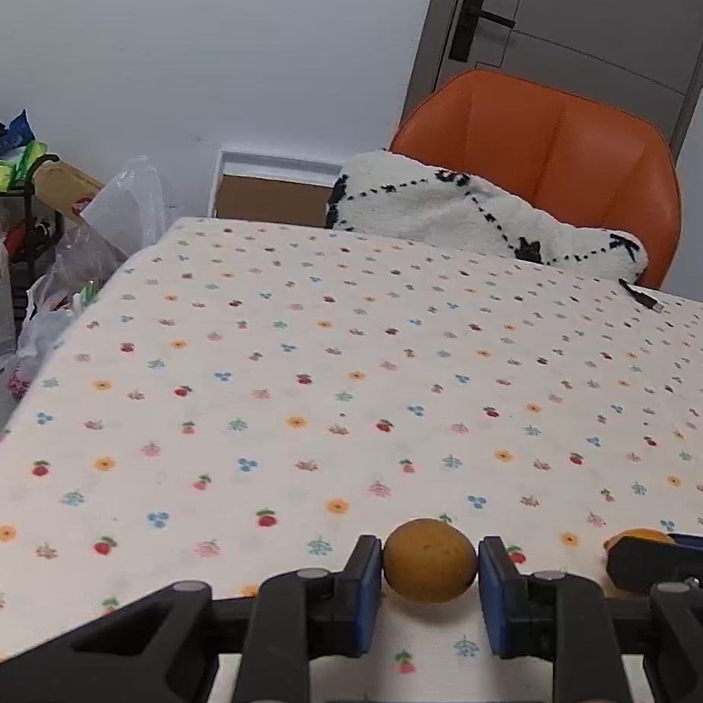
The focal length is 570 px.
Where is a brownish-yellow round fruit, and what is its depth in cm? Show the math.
Location: (428, 558)
Edge pixels: (429, 519), (429, 602)
Apparent size = 602 − 519 = 83 px
Actual size ≈ 2.4 cm
Depth = focal length × actual size / apparent size = 570 × 2.4 / 83 = 16.5 cm
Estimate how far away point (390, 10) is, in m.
1.255
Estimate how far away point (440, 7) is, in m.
1.260
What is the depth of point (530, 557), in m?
0.202
